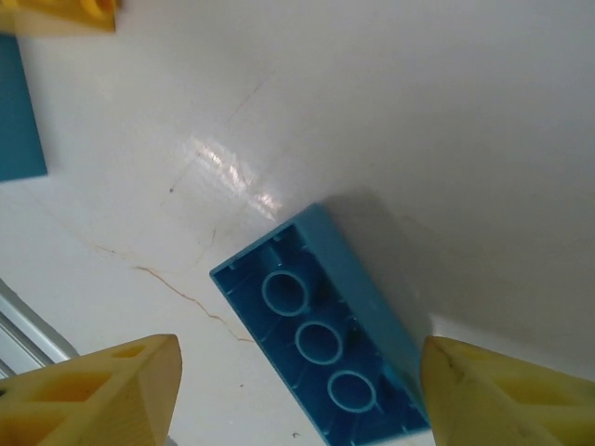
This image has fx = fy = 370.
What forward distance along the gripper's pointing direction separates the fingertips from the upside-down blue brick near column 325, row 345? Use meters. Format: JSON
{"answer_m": 0.005}

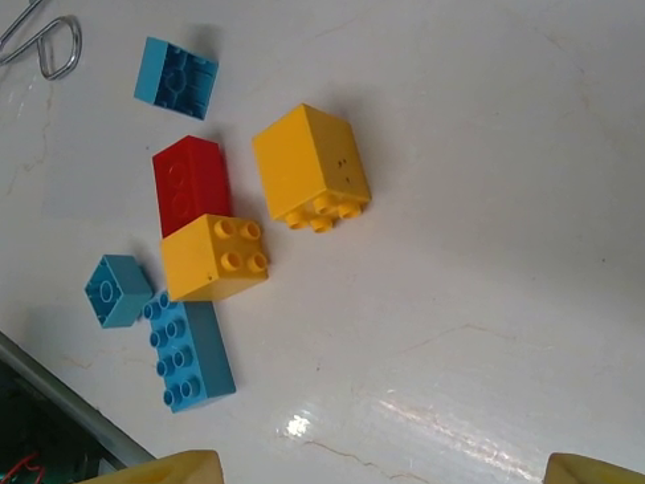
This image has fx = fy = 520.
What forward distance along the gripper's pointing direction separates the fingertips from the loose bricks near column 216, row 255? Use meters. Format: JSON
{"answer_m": 0.151}

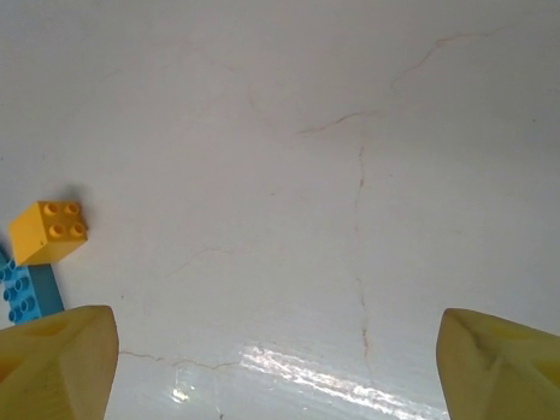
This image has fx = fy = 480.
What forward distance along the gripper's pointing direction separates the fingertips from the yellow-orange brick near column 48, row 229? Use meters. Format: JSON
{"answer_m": 0.191}

